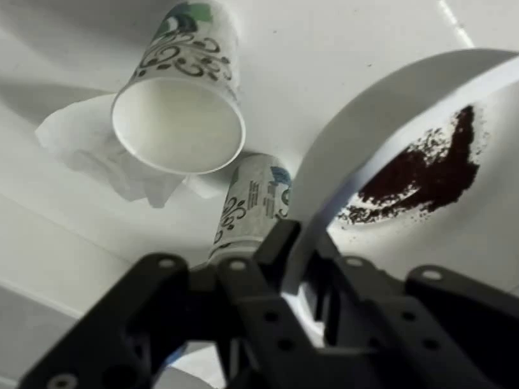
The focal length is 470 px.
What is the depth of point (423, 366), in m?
0.081
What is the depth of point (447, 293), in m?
0.115
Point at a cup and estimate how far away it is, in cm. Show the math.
Position in the image: (177, 121)
Endpoints: (168, 12), (182, 174)
Span in pixels = √((182 − 168)² + (174 − 12)²) = 163 px
Real span ≈ 12.4 cm
Distance = focal length × real span ÷ span in pixels = 470 × 12.4 ÷ 163 = 35.8 cm
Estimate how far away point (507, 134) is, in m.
0.192
